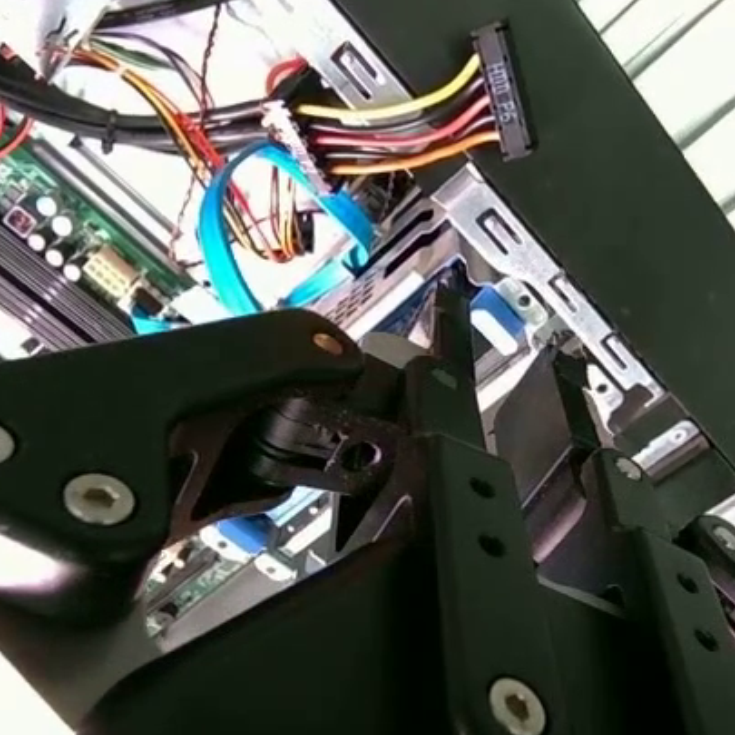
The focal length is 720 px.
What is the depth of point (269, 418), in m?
0.102
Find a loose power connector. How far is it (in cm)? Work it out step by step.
Pixel: (496, 93)
Opposite edges: (487, 27), (520, 157)
Apparent size = sqrt((520 - 487)**2 + (157 - 27)**2) = 134 px
Physical size ~ 2.4 cm
Depth = focal length * physical size / apparent size = 720 * 2.4 / 134 = 12.9 cm
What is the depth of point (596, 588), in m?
0.105
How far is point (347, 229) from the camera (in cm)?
23.0
